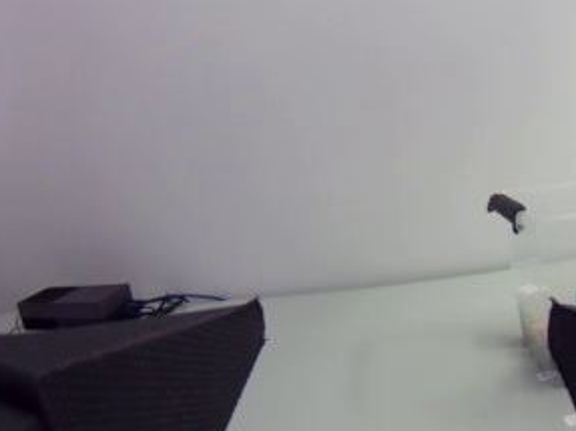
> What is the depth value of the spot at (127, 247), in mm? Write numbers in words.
Eight hundred ninety-seven millimetres
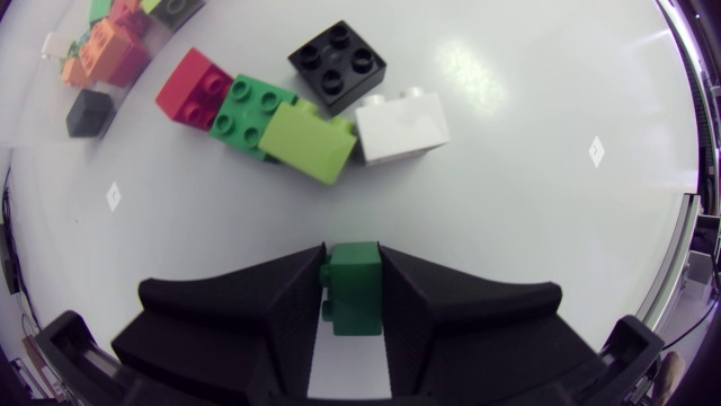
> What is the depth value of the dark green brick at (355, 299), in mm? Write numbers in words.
Ninety millimetres
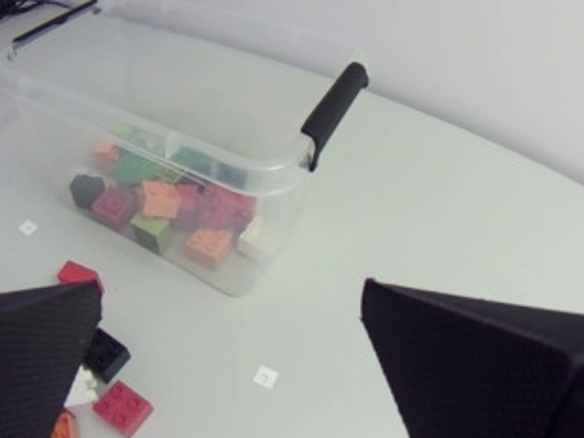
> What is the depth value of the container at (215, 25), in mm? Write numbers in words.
Three hundred sixty-eight millimetres
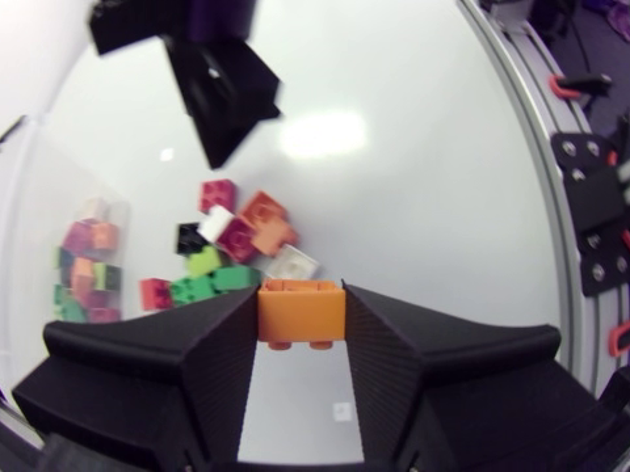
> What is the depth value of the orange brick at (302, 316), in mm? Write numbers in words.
One hundred two millimetres
